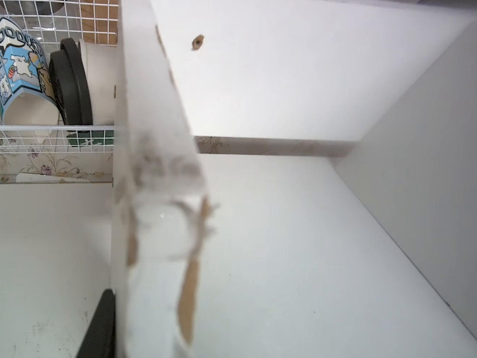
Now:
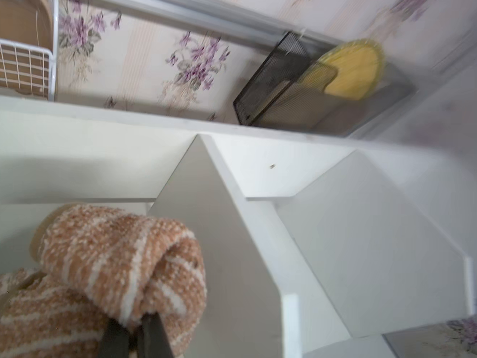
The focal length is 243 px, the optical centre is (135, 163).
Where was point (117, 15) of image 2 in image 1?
out of view
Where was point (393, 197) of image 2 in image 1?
out of view
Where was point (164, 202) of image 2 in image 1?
[387, 143]
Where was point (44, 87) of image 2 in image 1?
hidden
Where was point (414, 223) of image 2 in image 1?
out of view
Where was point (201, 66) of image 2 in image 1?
hidden
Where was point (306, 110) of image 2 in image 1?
out of view
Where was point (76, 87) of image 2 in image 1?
hidden
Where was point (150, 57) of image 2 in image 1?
hidden
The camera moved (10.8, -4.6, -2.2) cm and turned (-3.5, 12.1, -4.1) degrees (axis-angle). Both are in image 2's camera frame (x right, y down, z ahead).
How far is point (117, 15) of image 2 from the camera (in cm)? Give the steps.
Same point in image 1: out of view, so can't triangulate
Estimated depth ≈ 36.0 cm
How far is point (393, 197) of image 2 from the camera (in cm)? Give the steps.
Same point in image 1: out of view, so can't triangulate
Estimated depth ≈ 21.6 cm
